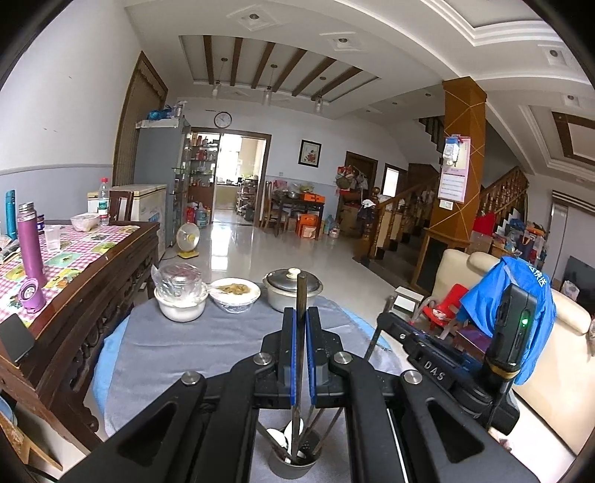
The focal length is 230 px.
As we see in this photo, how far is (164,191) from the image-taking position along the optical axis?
2285mm

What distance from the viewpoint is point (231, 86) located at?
309.2 cm

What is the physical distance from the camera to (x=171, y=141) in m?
2.360

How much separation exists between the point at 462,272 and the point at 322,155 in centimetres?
412.3

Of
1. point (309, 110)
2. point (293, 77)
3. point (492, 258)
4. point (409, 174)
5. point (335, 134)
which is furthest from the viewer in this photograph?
point (409, 174)

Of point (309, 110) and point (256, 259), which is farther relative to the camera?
point (309, 110)

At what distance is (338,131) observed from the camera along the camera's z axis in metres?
4.694

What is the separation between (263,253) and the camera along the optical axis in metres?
3.260

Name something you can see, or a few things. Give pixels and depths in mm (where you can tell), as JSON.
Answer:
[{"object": "pale knob", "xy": [293, 272]}, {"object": "purple smooth bottle", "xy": [30, 245]}, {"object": "carved dark wooden sideboard", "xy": [93, 297]}, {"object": "table", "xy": [208, 346], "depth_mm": 560}, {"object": "crinkled clear plastic cover", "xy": [180, 297]}, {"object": "round dark utensil holder", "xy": [292, 468]}]

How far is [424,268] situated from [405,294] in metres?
0.473

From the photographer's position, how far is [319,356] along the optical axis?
80mm

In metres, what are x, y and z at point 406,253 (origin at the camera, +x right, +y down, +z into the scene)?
(1.634, -0.023, 3.132)

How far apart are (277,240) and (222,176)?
6.915 feet

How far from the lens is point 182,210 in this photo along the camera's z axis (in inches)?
133.73

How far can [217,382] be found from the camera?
0.067m

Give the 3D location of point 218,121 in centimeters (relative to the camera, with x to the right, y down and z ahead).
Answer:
(-162.6, -276.0, 392.2)

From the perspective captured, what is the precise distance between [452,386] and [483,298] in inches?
56.84

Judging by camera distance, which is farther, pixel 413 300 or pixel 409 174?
pixel 409 174
